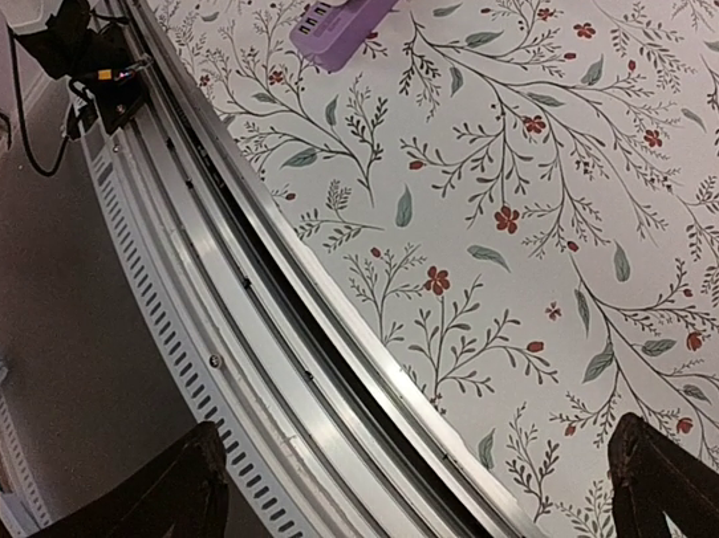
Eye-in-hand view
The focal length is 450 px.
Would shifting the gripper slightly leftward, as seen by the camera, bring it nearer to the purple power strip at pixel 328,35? Yes
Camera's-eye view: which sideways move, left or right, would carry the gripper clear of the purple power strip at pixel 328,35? Right
